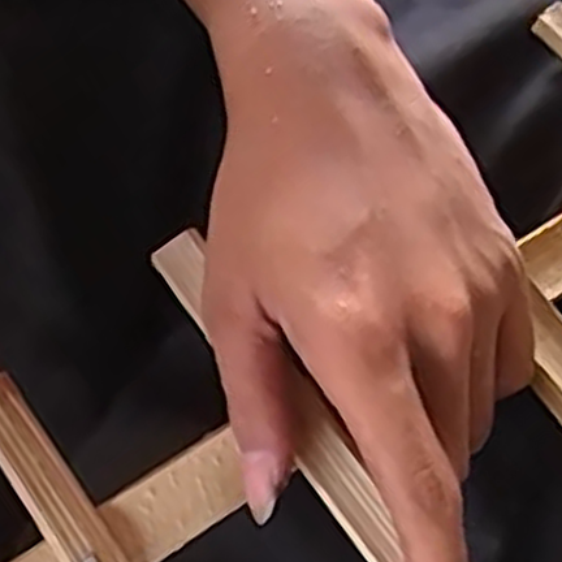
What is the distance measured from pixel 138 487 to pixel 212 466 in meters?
0.023

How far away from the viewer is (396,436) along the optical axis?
0.245 meters

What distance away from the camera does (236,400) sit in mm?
282

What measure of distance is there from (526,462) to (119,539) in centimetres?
12.7

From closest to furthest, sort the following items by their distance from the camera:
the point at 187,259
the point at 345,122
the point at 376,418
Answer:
the point at 376,418, the point at 345,122, the point at 187,259

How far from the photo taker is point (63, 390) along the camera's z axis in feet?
1.077

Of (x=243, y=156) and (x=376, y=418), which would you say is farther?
(x=243, y=156)

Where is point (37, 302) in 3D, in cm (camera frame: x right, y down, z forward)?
(-8.1, 0.7, 31.9)

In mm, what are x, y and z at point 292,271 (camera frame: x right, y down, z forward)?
(3, -3, 261)

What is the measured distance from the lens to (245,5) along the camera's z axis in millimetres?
288

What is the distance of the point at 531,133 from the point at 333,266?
12.1 centimetres

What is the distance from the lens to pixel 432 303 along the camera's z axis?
25.4 cm

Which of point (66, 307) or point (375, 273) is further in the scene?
point (66, 307)

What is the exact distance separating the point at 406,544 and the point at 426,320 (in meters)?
0.057

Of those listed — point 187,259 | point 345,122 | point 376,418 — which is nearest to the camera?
point 376,418

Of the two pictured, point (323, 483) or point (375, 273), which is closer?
point (375, 273)

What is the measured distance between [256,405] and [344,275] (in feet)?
0.163

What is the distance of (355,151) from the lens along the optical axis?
0.887 feet

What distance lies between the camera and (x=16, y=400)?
0.296 metres

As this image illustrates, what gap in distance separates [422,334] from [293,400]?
0.054m

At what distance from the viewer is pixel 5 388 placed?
296 millimetres

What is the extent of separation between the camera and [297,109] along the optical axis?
275 millimetres

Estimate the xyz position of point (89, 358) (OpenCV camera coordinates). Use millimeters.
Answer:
(-63, 25, 318)
